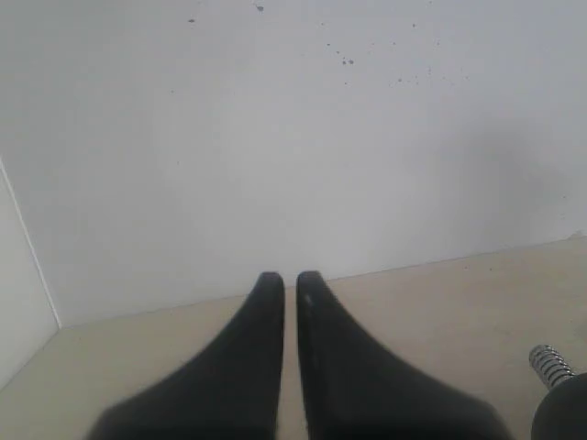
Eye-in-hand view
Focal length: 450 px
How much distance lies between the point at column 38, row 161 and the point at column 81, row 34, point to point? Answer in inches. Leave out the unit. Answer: 7.4
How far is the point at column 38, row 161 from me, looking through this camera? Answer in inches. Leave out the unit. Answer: 25.3
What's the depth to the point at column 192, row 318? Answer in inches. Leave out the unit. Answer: 26.1
